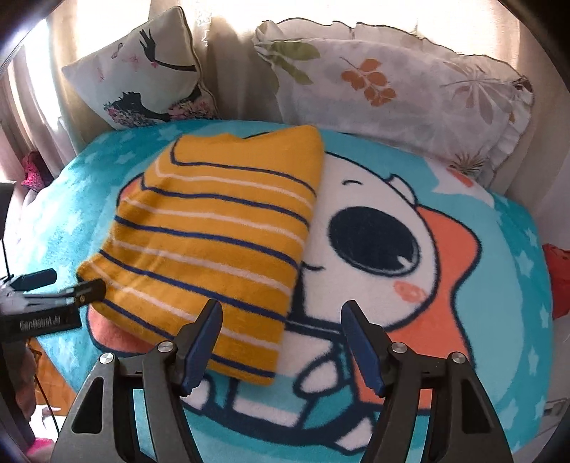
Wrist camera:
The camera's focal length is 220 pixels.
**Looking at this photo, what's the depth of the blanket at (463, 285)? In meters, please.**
0.192 m

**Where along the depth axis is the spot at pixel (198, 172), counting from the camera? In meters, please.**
0.210 m

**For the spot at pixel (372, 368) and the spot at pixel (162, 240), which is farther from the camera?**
the spot at pixel (162, 240)

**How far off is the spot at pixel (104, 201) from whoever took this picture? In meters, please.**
0.276 m

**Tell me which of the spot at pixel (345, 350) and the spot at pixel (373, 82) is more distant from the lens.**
the spot at pixel (373, 82)

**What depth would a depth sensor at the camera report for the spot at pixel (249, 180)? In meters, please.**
0.208 m

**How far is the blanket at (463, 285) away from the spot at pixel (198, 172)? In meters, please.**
0.327 m

